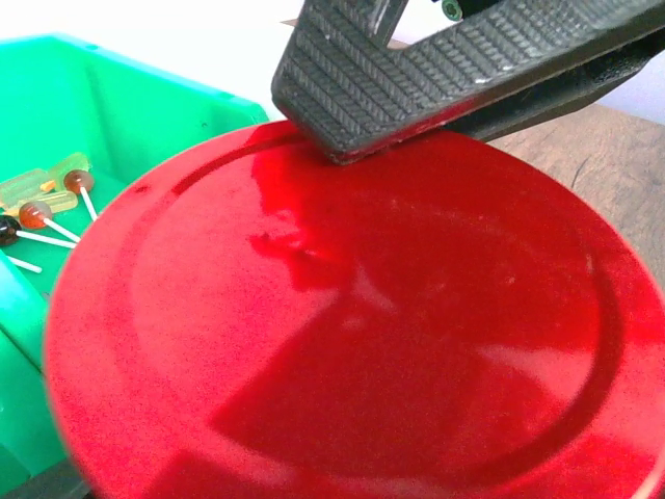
Along the approach direction, how far must the gripper still advance to reach the green tray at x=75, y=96? roughly 17.2 centimeters
Where does the green tray sit, left or right, with respect to the gripper? left
In the image seen by the wrist camera, must the arm shift upward or downward to aim at the green tray? up
